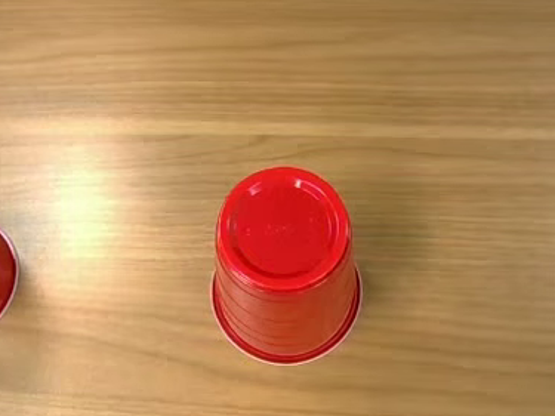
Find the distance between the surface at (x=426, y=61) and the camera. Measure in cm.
Roughly 43.7 cm from the viewpoint.

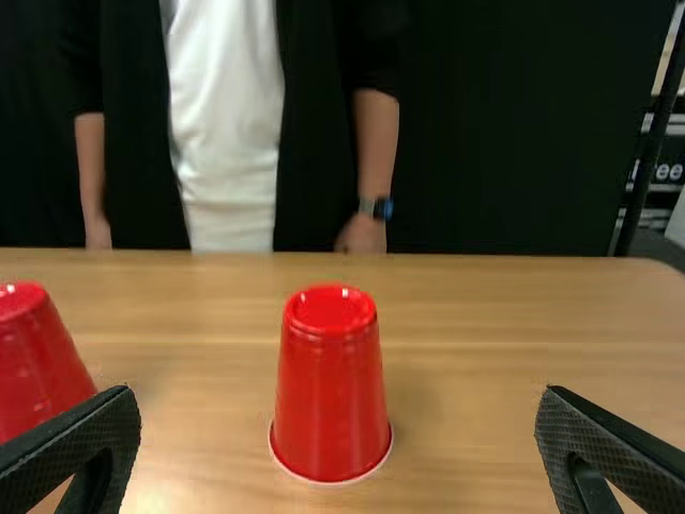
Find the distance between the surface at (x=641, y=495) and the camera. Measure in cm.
Roughly 6.3 cm from the viewpoint.

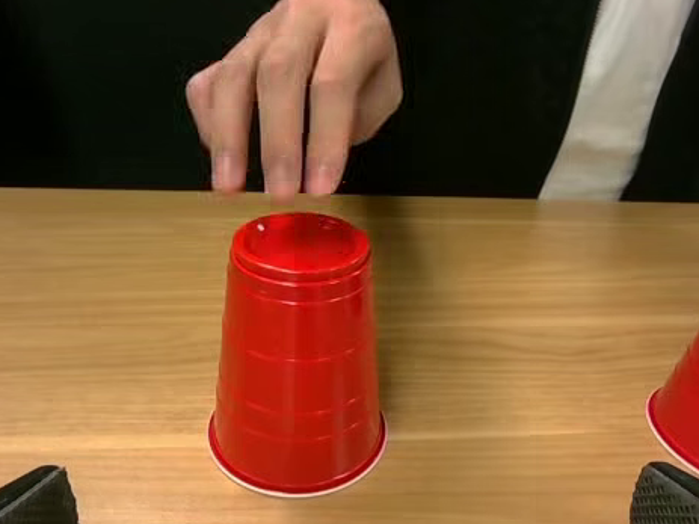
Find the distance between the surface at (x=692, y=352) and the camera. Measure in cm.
Roughly 31.8 cm from the viewpoint.

